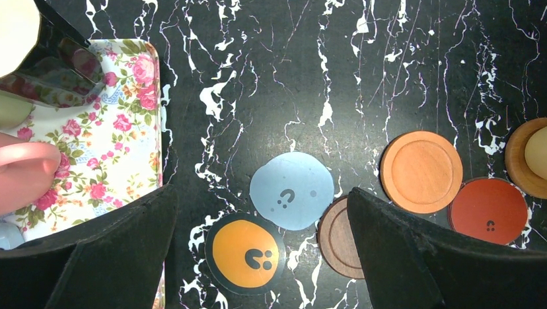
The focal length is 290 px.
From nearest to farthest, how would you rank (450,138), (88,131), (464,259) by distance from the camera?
1. (464,259)
2. (88,131)
3. (450,138)

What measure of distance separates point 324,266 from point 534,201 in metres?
0.247

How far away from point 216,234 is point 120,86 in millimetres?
190

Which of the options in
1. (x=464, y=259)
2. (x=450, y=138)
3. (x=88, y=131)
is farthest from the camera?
(x=450, y=138)

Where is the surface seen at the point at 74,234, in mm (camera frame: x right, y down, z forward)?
(-58, 23, 81)

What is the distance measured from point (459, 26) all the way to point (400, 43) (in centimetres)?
7.4

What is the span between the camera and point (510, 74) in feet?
1.083

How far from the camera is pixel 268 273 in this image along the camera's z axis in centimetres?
30.3

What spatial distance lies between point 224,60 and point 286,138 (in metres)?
0.110

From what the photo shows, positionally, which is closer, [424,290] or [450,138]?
[424,290]

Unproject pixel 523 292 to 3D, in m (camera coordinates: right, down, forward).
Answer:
(0.046, 0.025, 0.053)

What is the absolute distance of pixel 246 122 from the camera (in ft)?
1.023

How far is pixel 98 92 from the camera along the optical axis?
0.293m

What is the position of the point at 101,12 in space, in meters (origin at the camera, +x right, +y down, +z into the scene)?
(-0.191, -0.158, 0.310)

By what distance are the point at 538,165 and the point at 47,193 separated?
1.691ft

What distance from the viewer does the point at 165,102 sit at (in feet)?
1.012

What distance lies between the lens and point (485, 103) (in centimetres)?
32.7

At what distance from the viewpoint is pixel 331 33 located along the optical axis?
0.323 metres

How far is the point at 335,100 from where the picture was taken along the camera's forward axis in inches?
12.53

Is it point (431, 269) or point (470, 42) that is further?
point (470, 42)

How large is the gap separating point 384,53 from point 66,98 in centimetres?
32.7

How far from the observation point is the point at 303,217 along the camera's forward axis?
1.011 ft

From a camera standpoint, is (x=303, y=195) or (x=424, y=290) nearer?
(x=424, y=290)
